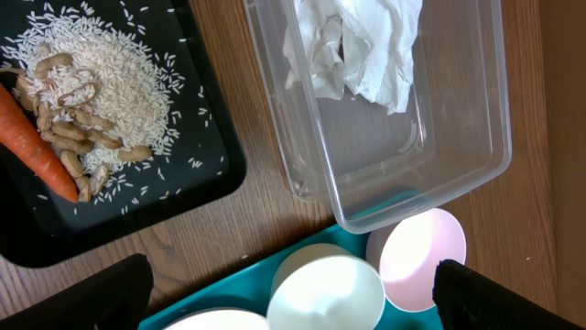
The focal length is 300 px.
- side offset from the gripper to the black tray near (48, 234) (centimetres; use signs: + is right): -20.7
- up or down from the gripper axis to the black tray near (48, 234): down
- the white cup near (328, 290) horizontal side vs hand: right
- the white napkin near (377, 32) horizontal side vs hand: right
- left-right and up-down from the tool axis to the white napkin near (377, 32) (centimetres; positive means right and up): [7.1, 6.3]
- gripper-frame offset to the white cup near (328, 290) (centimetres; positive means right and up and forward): [3.9, -19.9, 16.7]
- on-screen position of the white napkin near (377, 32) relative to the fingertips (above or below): above
